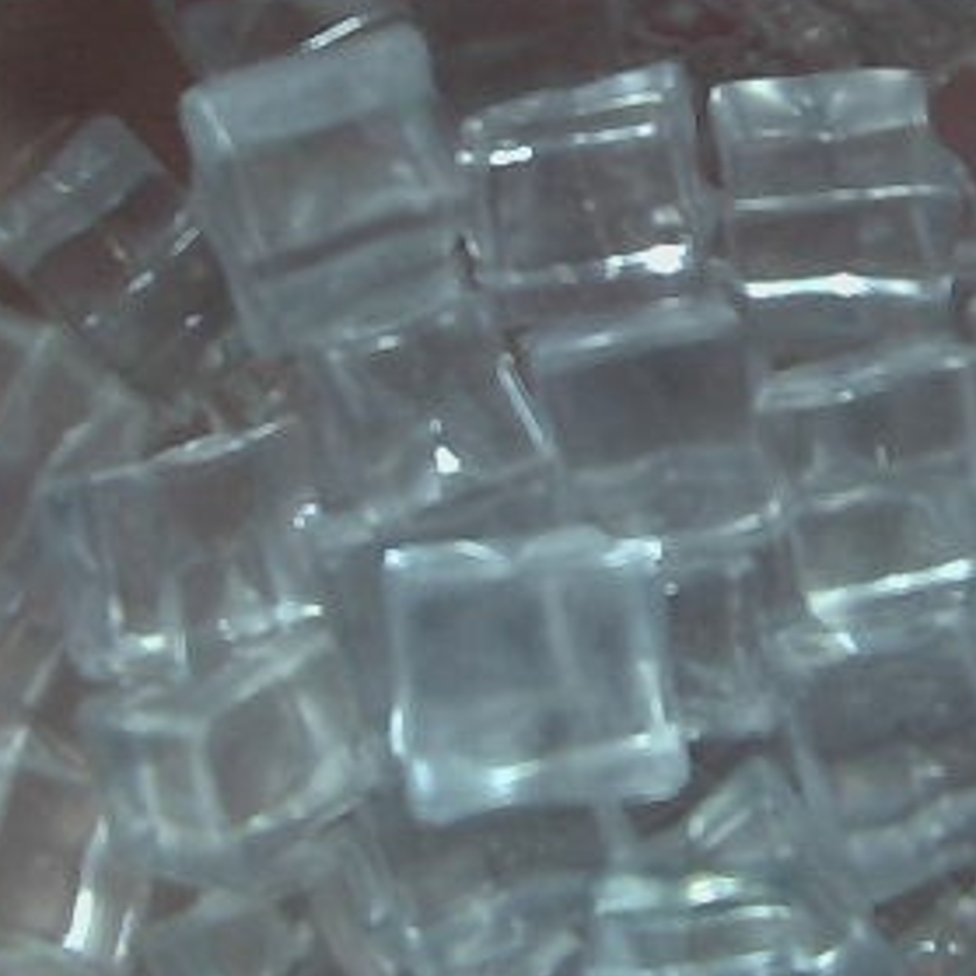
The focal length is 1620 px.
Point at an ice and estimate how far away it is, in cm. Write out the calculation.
Location: (522, 641)
Edges: (397, 686), (661, 657)
Size in pixels = √((661 - 397)² + (686 - 657)²) = 266 px
Physical size ≈ 2.2 cm
Distance from the camera = focal length · physical size / size in pixels = 1620 · 2.2 / 266 = 13.4 cm
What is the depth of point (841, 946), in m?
0.159
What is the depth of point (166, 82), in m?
0.175
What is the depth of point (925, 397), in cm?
16.0
